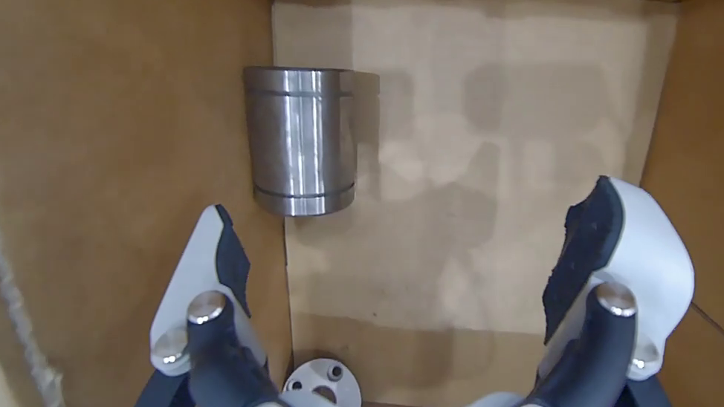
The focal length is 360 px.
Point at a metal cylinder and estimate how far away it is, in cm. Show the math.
Position in the image: (299, 111)
Opposite edges: (298, 67), (304, 216)
Apparent span = sqrt((304 - 298)^2 + (216 - 67)^2) = 149 px
True span ≈ 6.9 cm
Depth = focal length * true span / apparent span = 360 * 6.9 / 149 = 16.7 cm
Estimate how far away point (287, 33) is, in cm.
19.3
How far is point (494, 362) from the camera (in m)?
0.250
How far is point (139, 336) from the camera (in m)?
0.116
